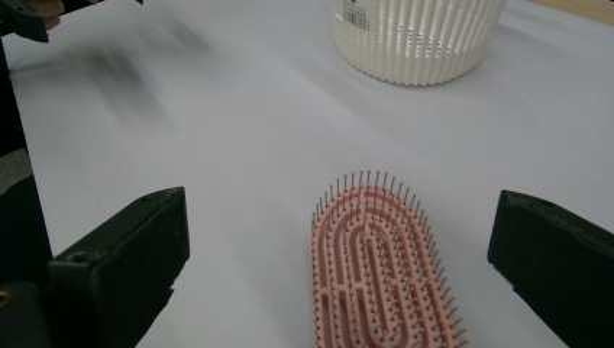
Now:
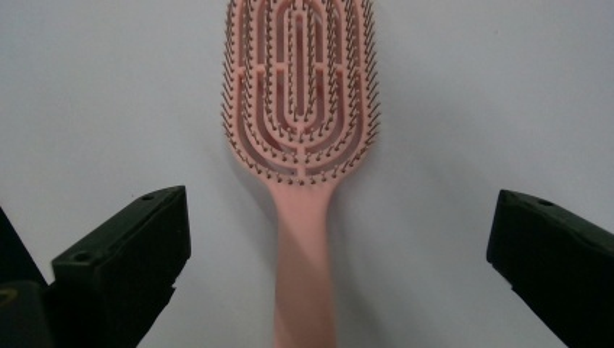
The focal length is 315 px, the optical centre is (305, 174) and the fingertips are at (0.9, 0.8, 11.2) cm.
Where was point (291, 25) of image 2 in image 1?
[363, 248]
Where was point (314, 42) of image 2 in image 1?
[386, 261]
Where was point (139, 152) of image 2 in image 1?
out of view
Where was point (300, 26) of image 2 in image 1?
[371, 248]
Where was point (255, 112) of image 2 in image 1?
[341, 329]
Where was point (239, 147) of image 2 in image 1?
out of view
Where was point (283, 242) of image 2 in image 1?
out of view
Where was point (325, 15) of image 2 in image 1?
[390, 236]
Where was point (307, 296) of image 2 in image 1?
out of view
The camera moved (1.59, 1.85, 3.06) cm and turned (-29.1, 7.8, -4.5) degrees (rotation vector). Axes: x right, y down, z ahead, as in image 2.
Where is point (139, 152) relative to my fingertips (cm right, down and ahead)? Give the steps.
In image 1: out of view, so can't triangulate
Depth by eye ~ 15.1 cm
Right of the camera = (x - centre x) * depth / focal length = (139 - 305) * 15.1 / 315 = -8.0 cm
Down from the camera = (y - centre y) * depth / focal length = (152 - 174) * 15.1 / 315 = -1.1 cm
Offset = (right, down, depth) - fingertips = (-8.0, -1.1, 15.1) - (0.9, 0.8, 11.2) = (-8.9, -1.9, 3.9) cm
Between the fingers? no
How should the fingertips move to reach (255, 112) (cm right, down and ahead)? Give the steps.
In image 1: (341, 329)
Lens distortion: small
Without the rotation = (341, 329) rotated by (29.1, -7.8, 4.5) degrees = (291, 158)
Disparity in y = 158 - 112 = 46 px
Pixels from centre = 158 - 174 = -16 px
Depth = (focal length * move down - pixels from centre * move ahead) / disparity = (315 * 1.85 - (-16) * 3.06) / 46 = (582.75 - (-48.96)) / 46 = 631.71 / 46 = 13.7 cm
Right of the camera = (x - centre x) * depth / focal length = (255 - 305) * 13.7 / 315 = -2.2 cm
Down from the camera = (y - centre y) * depth / focal length = (112 - 174) * 13.7 / 315 = -2.7 cm
Offset = (right, down, depth) - fingertips = (-2.2, -2.7, 13.7) - (0.9, 0.8, 11.2) = (-3.1, -3.5, 2.5) cm
Between the fingers? no
